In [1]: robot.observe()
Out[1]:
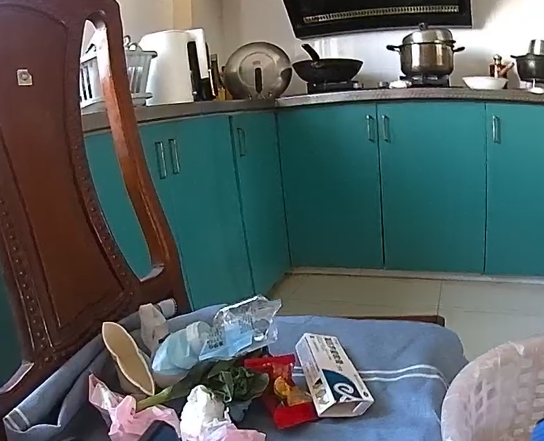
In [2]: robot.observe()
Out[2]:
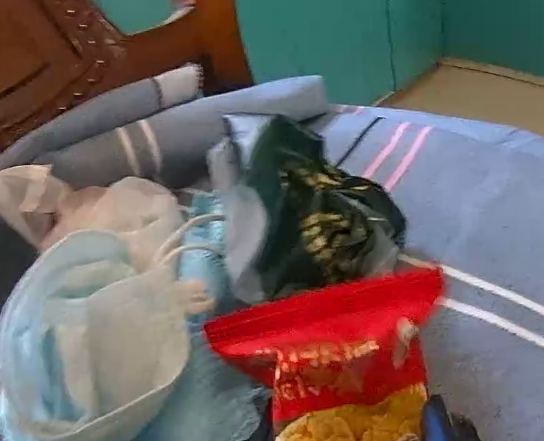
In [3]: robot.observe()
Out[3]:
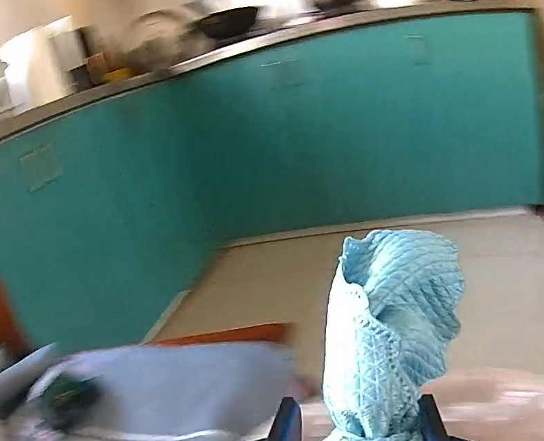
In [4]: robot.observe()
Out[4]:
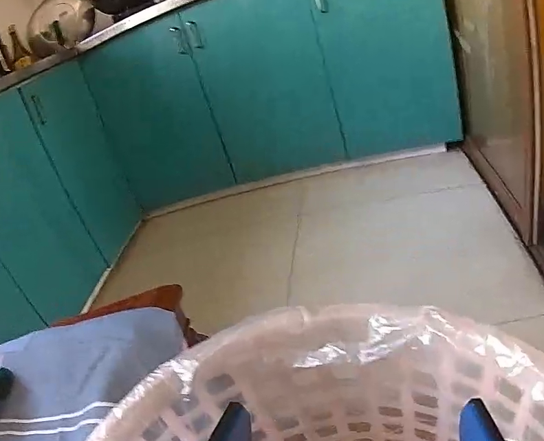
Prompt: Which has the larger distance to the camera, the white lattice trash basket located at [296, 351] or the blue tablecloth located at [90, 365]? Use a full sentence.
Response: Of the white lattice trash basket located at [296, 351] and the blue tablecloth located at [90, 365], the camera is farther from the blue tablecloth.

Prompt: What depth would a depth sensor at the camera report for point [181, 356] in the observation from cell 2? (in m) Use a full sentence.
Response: Along the camera's viewing axis, point [181, 356] in the observation from cell 2 is 0.108m out.

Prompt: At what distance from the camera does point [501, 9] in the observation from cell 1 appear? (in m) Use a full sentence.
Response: The distance between the lens and point [501, 9] in the observation from cell 1 is 1.700m.

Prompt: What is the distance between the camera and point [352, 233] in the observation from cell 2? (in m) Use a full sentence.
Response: The range from the camera to point [352, 233] in the observation from cell 2 is 0.137m.

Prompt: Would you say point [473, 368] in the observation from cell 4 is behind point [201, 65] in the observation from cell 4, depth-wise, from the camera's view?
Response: no

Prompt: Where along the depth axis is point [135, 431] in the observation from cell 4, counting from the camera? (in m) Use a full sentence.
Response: From the lens, point [135, 431] in the observation from cell 4 is about 0.205m away.

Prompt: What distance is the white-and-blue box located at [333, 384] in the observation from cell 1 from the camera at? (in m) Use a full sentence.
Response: The distance from the camera to the white-and-blue box located at [333, 384] in the observation from cell 1 is 0.387m.

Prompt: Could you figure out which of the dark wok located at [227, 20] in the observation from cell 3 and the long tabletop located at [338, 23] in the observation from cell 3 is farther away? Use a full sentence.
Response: Seen from the camera, of the dark wok located at [227, 20] in the observation from cell 3 and the long tabletop located at [338, 23] in the observation from cell 3 the further one is the dark wok.

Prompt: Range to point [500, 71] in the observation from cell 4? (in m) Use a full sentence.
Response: The distance from the camera to point [500, 71] in the observation from cell 4 comes out to 0.895m.

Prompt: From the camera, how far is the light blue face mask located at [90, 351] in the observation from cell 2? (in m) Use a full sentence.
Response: Measured from the camera, the light blue face mask located at [90, 351] in the observation from cell 2 is 0.098m away.

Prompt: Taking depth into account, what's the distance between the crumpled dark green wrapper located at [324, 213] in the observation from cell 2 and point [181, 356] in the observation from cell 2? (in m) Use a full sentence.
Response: Between the crumpled dark green wrapper located at [324, 213] in the observation from cell 2 and point [181, 356] in the observation from cell 2, the distance is 0.061m.

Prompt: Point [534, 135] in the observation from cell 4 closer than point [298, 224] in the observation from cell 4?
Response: yes

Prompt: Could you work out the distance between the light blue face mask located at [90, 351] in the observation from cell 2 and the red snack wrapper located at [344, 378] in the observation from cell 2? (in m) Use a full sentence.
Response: Between the light blue face mask located at [90, 351] in the observation from cell 2 and the red snack wrapper located at [344, 378] in the observation from cell 2, the distance is 0.066m.

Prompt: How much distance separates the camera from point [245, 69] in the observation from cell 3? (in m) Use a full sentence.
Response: The depth of point [245, 69] in the observation from cell 3 is 1.468m.

